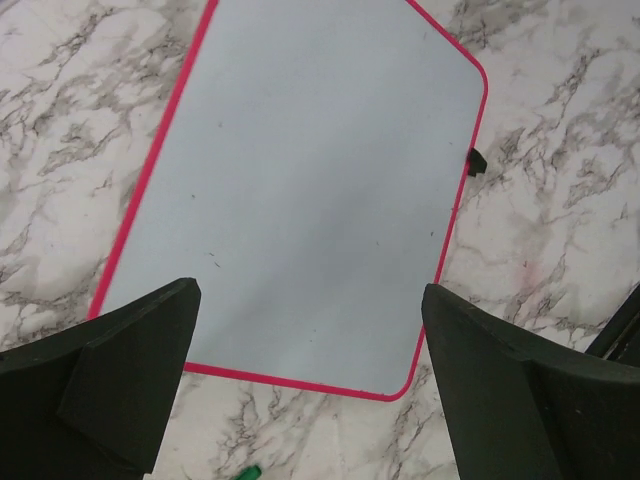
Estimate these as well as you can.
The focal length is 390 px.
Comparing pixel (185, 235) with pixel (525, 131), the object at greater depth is pixel (525, 131).
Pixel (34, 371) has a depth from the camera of 6.6 cm.
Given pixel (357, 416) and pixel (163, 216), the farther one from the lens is pixel (357, 416).
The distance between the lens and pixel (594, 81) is 45.5 cm.
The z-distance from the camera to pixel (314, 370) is 31.0 cm.
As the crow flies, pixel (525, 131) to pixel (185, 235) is 39.0 cm.
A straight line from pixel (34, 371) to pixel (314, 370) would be 26.0 cm long.
